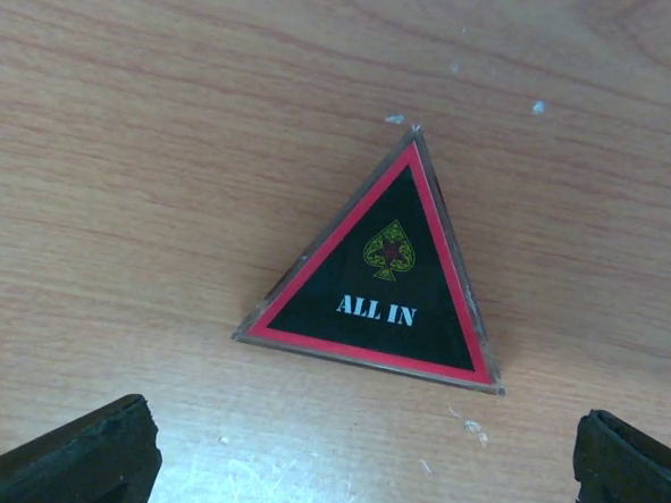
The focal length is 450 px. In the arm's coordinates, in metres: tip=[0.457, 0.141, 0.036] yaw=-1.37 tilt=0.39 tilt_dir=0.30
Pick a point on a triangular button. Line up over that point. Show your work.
Triangular button: pixel (377, 295)
Going straight down, the gripper lands at: (373, 382)
Offset right in the picture ~ 0.001 m
Offset up in the picture ~ 0.025 m
Picture right, in the arm's axes = (cos(yaw), sin(yaw)) = (cos(-1.37), sin(-1.37)) = (0.199, -0.980)
Picture up, in the arm's axes = (-sin(yaw), cos(yaw)) = (0.980, 0.199)
Move = offset right * picture right + offset up * picture up = 0.001 * (0.199, -0.980) + 0.025 * (0.980, 0.199) = (0.025, 0.004) m
Target = tip + move = (0.457, 0.141) + (0.025, 0.004) = (0.482, 0.145) m
Length of the move = sqrt(0.025**2 + 0.004**2) = 0.025 m
Already lined up (within 0.02 m)? 0.025 >= 0.02, so no
